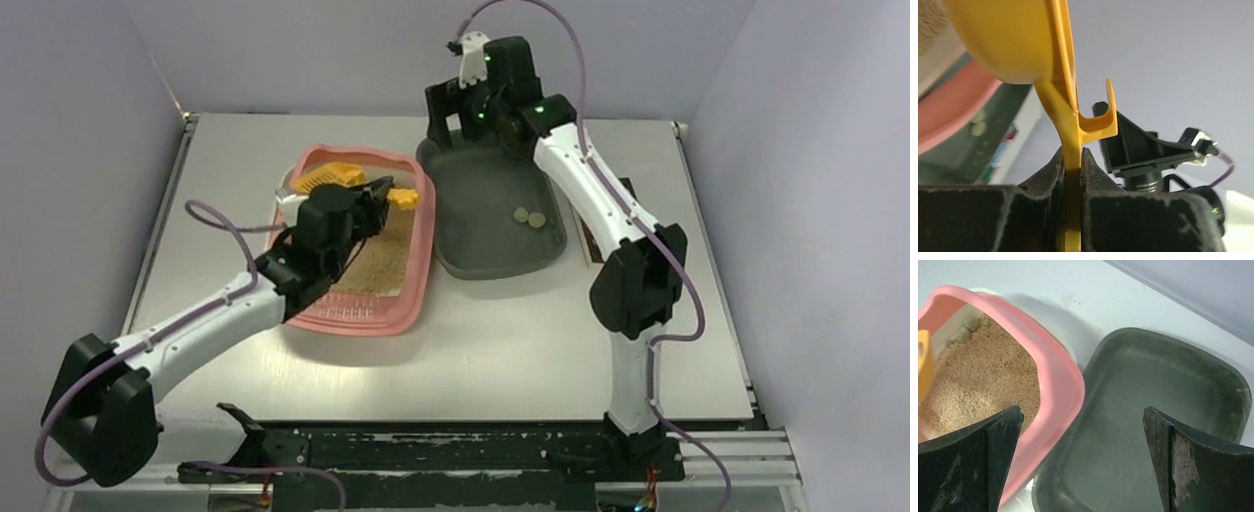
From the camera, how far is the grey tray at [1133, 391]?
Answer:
Roughly 38.8 cm.
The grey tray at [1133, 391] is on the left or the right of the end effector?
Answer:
Right.
